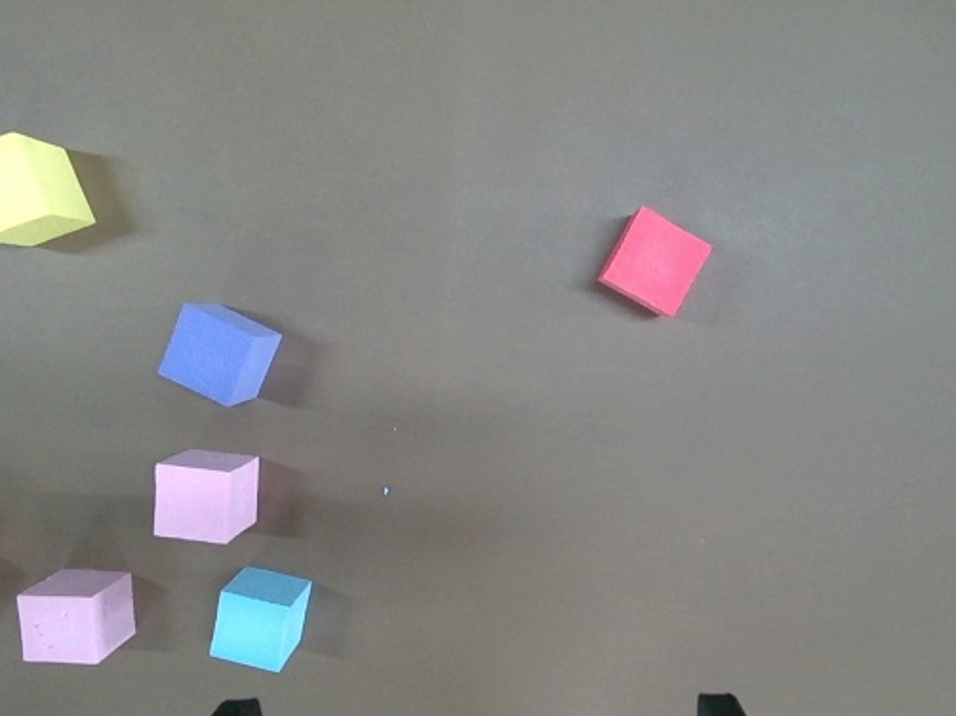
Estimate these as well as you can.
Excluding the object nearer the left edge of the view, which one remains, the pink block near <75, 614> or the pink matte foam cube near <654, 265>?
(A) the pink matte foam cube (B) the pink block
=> A
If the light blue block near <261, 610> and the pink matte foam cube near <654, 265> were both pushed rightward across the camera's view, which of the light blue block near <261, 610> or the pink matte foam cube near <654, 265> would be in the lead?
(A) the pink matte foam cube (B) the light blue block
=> A
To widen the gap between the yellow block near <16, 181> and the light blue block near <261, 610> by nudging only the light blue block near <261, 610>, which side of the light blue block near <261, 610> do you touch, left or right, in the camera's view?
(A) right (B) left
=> B
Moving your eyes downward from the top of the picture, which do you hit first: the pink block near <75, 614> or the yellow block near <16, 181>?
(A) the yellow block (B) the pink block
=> A
